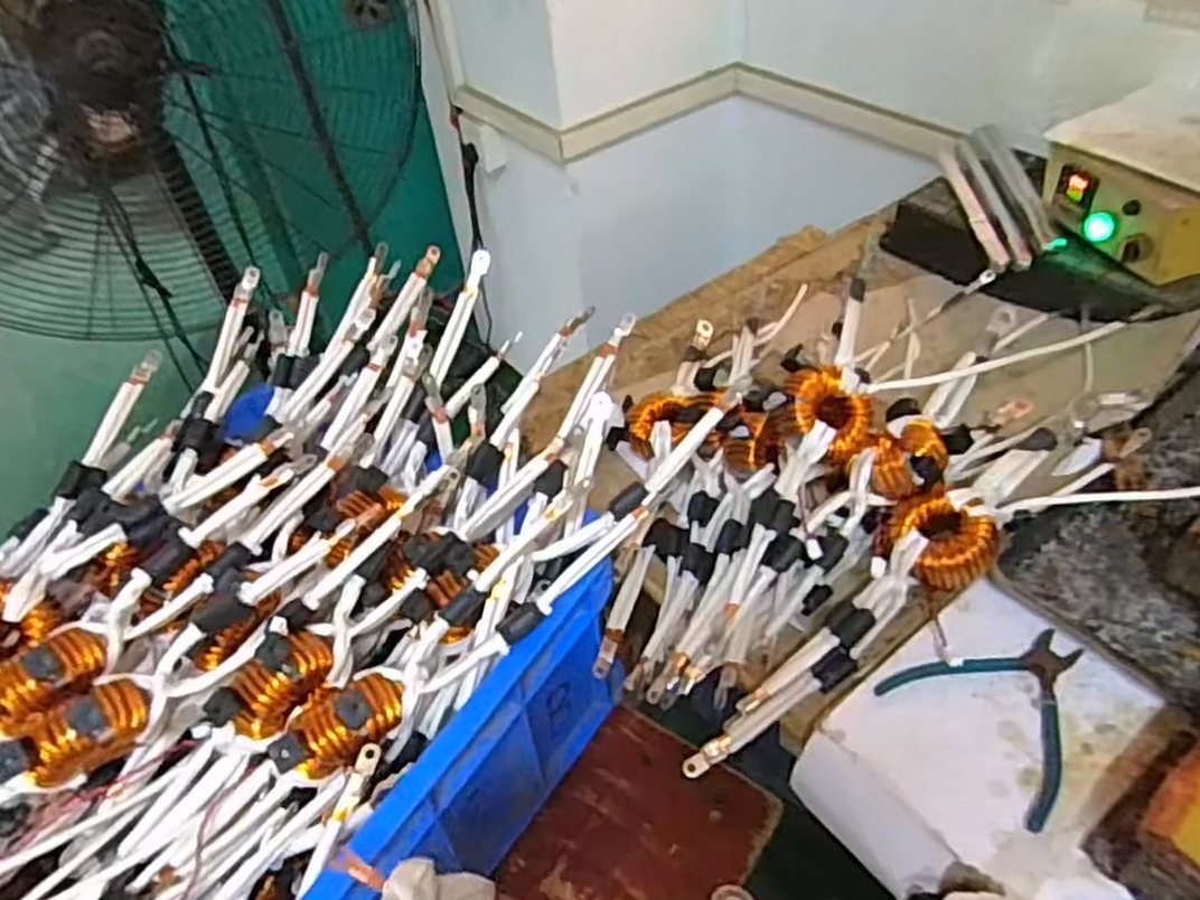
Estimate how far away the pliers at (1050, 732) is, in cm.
58.5
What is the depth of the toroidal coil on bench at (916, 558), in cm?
63.3
